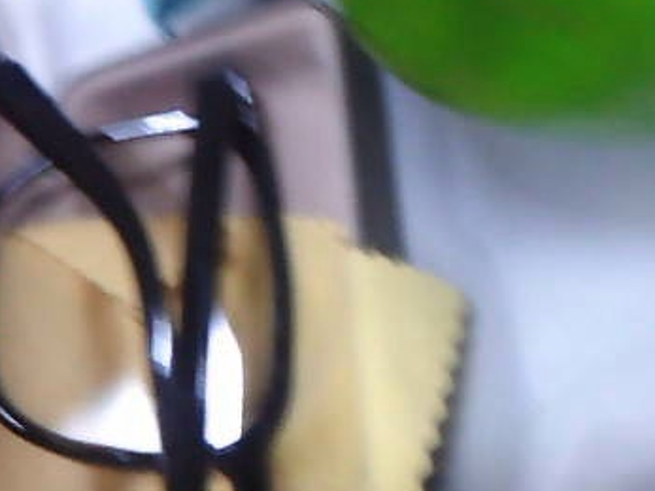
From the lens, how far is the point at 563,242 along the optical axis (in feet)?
0.432

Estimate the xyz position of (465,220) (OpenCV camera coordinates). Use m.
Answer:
(0.023, -0.004, 0.141)

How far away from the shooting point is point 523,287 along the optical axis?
135mm

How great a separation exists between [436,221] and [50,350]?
0.068m

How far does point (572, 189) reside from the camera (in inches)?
5.19

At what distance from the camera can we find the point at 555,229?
0.133m

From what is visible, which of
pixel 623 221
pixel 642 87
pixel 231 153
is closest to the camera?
pixel 642 87

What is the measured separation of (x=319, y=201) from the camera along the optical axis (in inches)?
5.59

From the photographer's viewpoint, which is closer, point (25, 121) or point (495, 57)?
point (495, 57)

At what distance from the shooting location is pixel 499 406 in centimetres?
13.5

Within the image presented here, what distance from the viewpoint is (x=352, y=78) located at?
146mm

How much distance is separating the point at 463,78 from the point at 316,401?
0.065m

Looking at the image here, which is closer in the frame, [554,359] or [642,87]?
[642,87]

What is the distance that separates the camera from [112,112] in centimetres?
16.4

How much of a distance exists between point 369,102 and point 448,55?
0.202 feet

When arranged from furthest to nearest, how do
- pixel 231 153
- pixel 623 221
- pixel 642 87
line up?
1. pixel 231 153
2. pixel 623 221
3. pixel 642 87

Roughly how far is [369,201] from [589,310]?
0.040m

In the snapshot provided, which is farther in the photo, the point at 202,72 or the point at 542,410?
the point at 202,72

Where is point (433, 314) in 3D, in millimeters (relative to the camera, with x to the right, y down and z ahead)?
(16, 10, 129)

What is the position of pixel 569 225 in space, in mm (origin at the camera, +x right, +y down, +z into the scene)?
(38, -3, 132)

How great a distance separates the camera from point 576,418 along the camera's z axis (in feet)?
0.420

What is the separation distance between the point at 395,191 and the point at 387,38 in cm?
5.8
